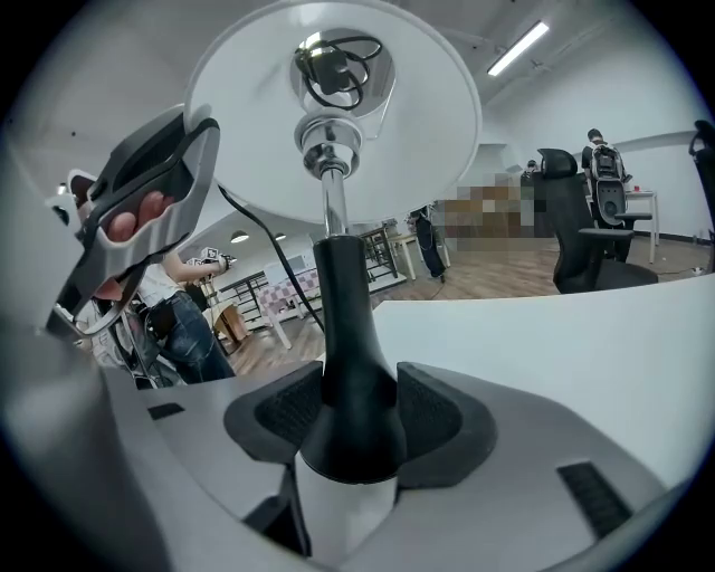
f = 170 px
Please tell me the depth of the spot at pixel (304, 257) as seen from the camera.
2062 millimeters
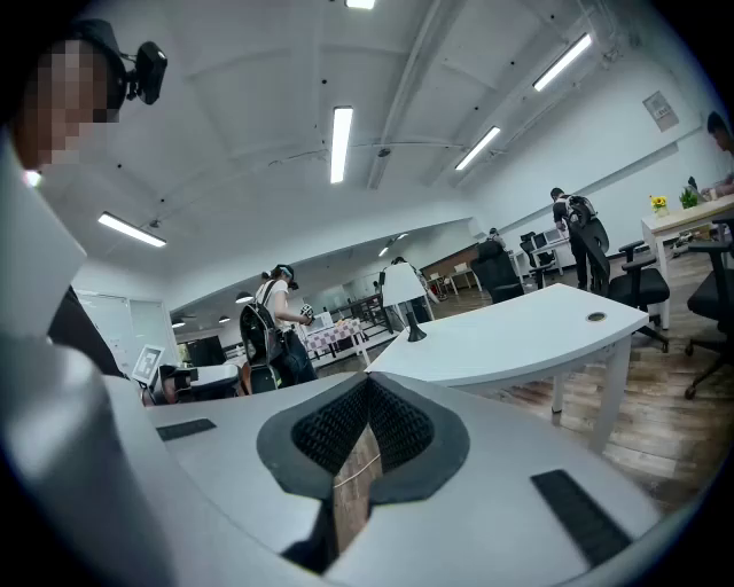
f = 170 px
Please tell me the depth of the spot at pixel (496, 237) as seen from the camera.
3477 millimeters
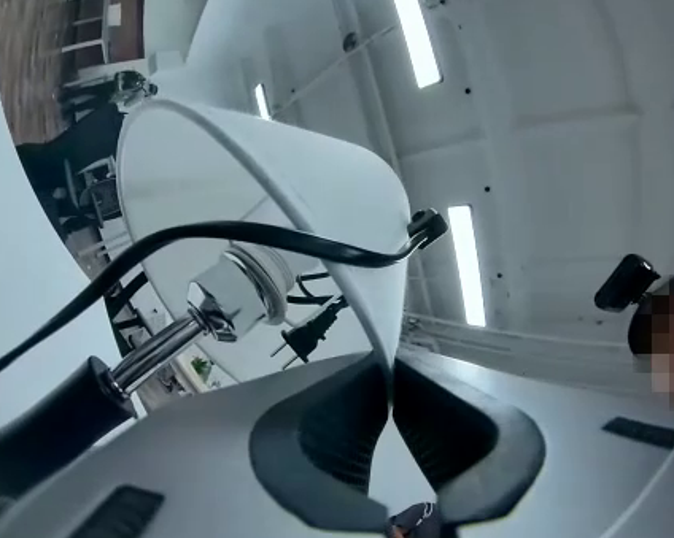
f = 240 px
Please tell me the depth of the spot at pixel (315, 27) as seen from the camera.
2412 millimeters
